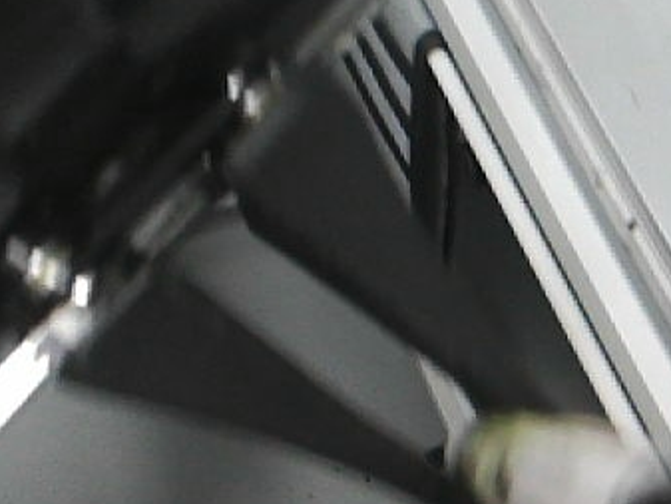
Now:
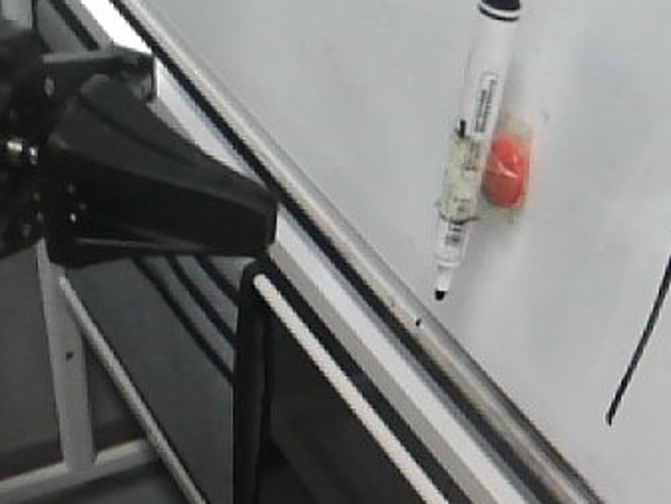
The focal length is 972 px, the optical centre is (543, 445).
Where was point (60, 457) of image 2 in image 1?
hidden
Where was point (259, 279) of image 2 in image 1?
[434, 56]
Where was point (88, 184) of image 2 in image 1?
moved
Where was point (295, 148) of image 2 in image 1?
out of view
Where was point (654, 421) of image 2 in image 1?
out of view
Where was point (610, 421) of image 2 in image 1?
out of view
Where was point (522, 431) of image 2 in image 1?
out of view
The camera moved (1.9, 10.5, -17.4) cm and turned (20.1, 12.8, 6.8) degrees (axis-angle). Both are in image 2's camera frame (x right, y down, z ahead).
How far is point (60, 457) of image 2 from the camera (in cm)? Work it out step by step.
In image 1: hidden, so can't triangulate
Depth ≈ 134.3 cm
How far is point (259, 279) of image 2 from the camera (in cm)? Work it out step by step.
In image 1: (434, 56)
Lens distortion: small
Without the rotation = (434, 56) rotated by (-20.1, -12.8, -6.8) degrees = (194, 434)
Parallax in y = 434 − 279 = 155 px
Pixels from centre = 434 − 445 = -11 px
Depth = (focal length × move down − pixels from centre × move ahead) / parallax = (972 × 10.5 − (-11) × (-17.4)) / 155 = (10206 − 191.4) / 155 = 10014.6 / 155 = 64.6 cm
